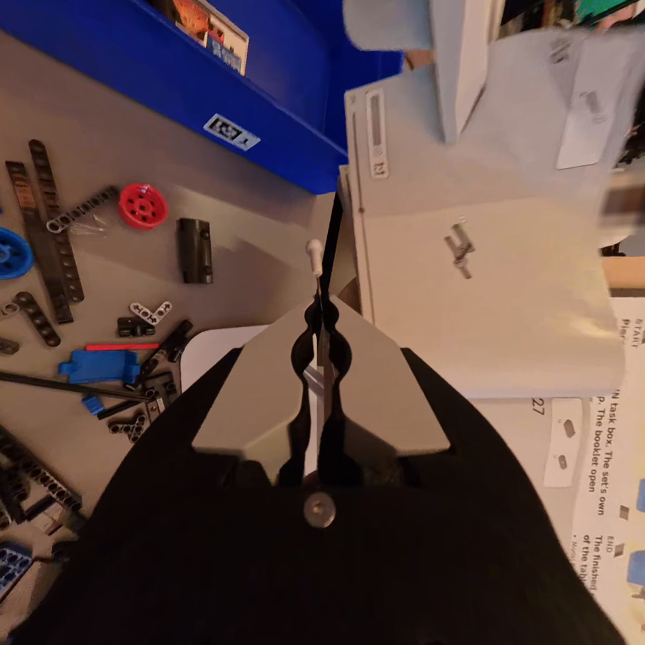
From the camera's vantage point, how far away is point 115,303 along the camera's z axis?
0.701 ft

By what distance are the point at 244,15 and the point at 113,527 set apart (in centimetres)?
39.7

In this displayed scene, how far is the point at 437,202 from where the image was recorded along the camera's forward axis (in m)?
0.144

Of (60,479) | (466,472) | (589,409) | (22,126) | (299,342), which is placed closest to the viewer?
(466,472)

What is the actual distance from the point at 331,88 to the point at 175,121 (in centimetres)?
21.2

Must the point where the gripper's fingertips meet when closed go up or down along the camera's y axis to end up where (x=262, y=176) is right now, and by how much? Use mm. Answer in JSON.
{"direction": "up", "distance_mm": 143}

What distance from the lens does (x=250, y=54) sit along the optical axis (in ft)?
0.883

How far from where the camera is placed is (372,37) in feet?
0.395

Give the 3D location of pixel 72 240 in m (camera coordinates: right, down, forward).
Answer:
(-0.179, -0.059, 0.193)

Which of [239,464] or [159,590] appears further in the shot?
[239,464]

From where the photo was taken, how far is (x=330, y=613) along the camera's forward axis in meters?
0.038

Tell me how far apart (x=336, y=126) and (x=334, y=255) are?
0.153 m

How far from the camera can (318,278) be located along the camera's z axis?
0.153m

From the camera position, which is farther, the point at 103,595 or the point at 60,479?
the point at 60,479

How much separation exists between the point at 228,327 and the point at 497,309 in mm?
235

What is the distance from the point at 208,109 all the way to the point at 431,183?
17.8 cm

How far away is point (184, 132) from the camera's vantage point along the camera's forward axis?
23.7 cm

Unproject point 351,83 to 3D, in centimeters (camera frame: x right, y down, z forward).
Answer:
(3.4, -28.0, 31.7)

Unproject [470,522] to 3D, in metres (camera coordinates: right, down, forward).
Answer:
(0.026, 0.036, 0.048)

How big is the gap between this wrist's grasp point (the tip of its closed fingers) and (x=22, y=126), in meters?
0.223

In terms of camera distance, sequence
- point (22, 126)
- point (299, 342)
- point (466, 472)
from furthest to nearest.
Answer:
1. point (22, 126)
2. point (299, 342)
3. point (466, 472)

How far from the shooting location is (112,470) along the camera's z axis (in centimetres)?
22.1

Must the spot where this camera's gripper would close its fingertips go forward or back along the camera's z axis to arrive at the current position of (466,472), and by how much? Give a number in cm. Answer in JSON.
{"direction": "back", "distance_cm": 9.3}

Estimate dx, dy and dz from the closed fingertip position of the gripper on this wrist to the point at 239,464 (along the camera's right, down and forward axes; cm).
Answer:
(-1.9, 4.7, -9.2)

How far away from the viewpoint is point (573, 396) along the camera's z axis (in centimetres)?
13.9

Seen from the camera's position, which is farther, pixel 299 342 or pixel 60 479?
pixel 60 479

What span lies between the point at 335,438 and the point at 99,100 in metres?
0.284
